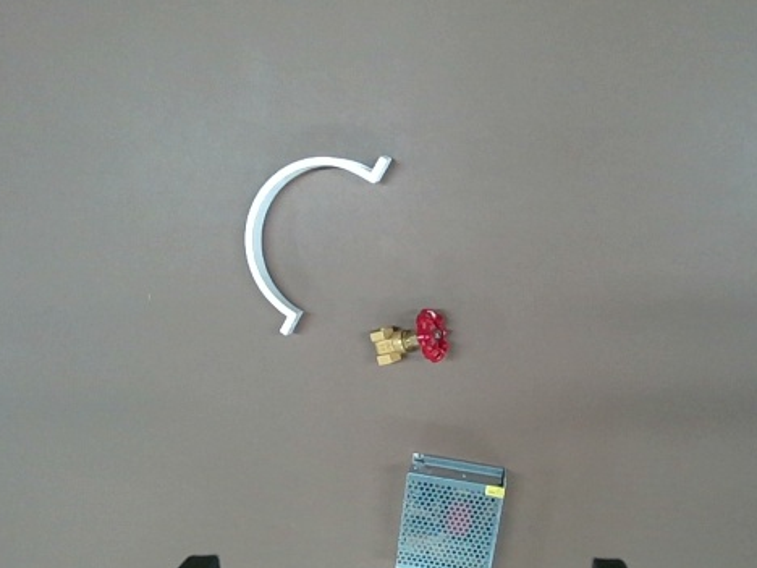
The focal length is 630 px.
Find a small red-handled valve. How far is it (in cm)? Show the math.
Position in the image: (392, 340)
Endpoints: (371, 339), (447, 334)
Apparent size = sqrt((447 - 371)^2 + (339 - 334)^2) = 76 px
Actual size: about 7.5 cm
Distance from the camera = focal length * actual size / apparent size = 630 * 7.5 / 76 = 62.2 cm
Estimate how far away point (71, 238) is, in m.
0.645
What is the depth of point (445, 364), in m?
0.640
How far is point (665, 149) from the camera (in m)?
0.580
